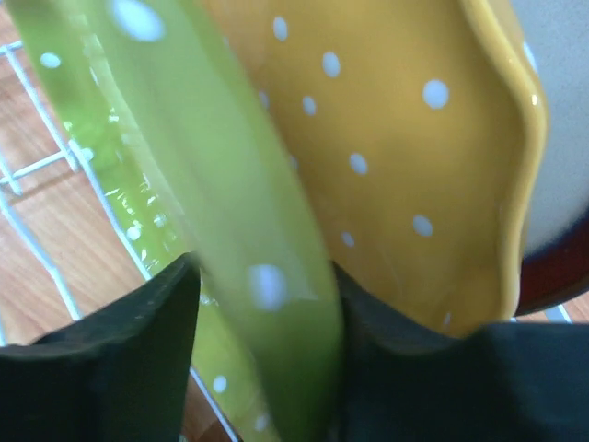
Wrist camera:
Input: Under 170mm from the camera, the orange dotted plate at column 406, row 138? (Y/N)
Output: Y
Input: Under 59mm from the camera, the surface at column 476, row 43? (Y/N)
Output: N
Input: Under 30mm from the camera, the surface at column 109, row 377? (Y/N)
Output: N
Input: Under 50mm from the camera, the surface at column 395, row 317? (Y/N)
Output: N
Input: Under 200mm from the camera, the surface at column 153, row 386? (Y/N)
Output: Y
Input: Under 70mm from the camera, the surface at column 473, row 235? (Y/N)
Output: N
